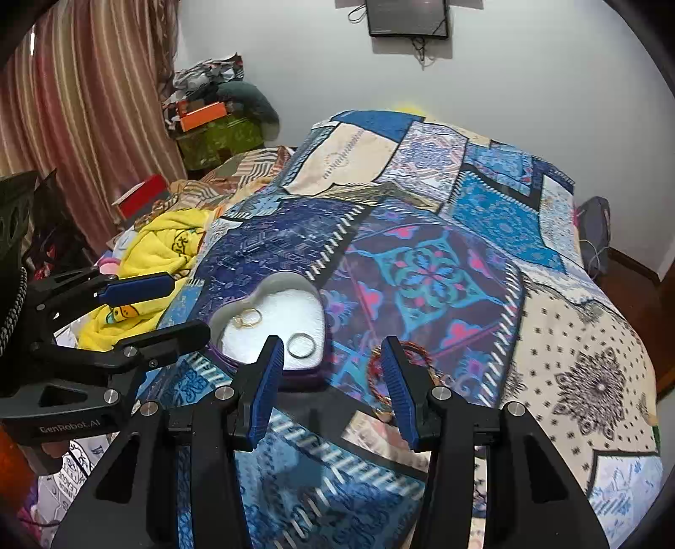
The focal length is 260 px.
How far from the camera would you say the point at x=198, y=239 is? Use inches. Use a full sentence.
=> In camera coordinates, the point at x=198, y=239 has a depth of 19.5 inches.
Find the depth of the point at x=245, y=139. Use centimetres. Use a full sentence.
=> The estimated depth of the point at x=245, y=139 from the camera is 147.9 centimetres.
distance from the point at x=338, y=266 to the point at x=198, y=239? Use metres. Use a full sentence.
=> The distance from the point at x=338, y=266 to the point at x=198, y=239 is 0.366 metres.
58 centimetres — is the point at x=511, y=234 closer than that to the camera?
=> Yes.
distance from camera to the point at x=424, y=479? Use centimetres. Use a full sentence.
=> The depth of the point at x=424, y=479 is 13.1 centimetres.
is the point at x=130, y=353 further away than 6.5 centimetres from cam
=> Yes.
